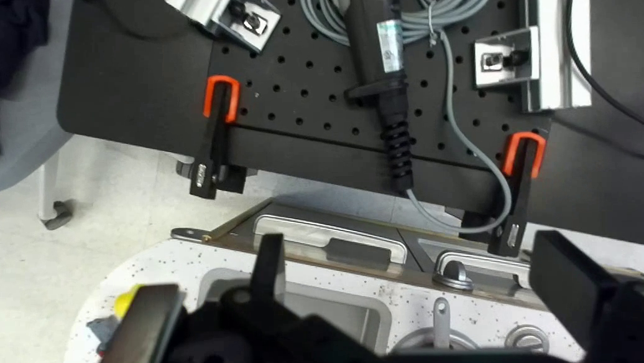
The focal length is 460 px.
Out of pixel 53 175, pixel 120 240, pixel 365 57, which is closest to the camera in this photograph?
pixel 365 57

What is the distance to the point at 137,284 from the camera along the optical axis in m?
0.616

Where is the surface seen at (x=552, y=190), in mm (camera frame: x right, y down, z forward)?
(208, 9, 406)

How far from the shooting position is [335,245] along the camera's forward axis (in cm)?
70.9

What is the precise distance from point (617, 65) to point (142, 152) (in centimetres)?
112.6

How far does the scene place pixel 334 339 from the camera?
90 mm

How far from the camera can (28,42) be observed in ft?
2.412

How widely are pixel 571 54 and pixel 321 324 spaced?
0.338m

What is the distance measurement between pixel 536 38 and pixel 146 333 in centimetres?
36.0

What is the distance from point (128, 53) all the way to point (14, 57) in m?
0.414

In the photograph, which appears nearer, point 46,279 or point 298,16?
point 298,16

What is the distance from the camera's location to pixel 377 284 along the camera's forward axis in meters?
0.586

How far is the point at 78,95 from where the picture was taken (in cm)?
44.8

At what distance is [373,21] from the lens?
0.362 meters

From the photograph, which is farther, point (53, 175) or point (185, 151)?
point (53, 175)

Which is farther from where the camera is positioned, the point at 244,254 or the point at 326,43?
the point at 244,254

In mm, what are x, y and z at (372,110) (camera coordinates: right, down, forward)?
(45, -63, 409)

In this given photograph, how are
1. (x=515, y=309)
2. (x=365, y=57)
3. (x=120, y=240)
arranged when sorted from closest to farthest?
(x=365, y=57)
(x=515, y=309)
(x=120, y=240)

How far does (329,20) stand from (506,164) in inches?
7.82

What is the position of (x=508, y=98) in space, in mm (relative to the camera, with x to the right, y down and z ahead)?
(164, -73, 400)

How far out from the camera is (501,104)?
0.396 metres

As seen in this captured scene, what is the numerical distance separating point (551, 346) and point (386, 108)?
0.409 metres

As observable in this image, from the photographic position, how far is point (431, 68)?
1.317ft
